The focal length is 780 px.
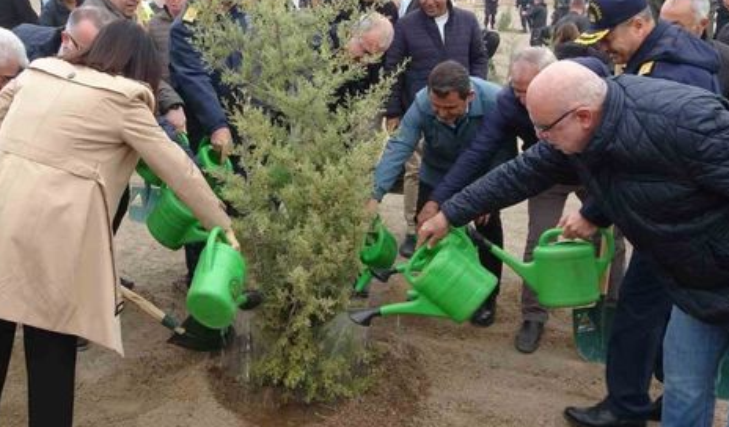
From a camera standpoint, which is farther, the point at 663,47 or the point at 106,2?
the point at 106,2

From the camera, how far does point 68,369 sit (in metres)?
2.70

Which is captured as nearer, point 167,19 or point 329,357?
point 329,357

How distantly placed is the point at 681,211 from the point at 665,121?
275mm

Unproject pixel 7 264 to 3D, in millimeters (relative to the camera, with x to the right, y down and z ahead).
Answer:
(-1135, 163, 2431)

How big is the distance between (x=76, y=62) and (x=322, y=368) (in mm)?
1523

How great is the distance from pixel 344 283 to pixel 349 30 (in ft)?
3.77

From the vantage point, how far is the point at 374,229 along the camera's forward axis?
3.57 metres

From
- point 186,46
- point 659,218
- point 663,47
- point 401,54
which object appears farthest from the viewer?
point 401,54

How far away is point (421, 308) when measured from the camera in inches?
121

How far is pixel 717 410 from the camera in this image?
145 inches

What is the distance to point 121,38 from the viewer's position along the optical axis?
104 inches

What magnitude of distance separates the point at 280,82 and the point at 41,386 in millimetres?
1517

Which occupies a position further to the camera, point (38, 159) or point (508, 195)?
point (508, 195)

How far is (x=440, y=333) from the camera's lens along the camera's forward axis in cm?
433

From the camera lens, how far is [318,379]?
3.23m

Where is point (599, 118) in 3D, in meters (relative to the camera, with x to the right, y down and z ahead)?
(0.69, -0.28, 2.36)

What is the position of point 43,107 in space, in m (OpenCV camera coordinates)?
(-1.03, -0.34, 2.45)

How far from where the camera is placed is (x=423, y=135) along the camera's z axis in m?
4.32

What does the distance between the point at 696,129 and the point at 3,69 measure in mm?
2459

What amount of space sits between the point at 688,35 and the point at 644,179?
130cm

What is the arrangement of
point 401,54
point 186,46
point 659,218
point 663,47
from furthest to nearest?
1. point 401,54
2. point 186,46
3. point 663,47
4. point 659,218

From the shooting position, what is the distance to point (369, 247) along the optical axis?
11.7ft
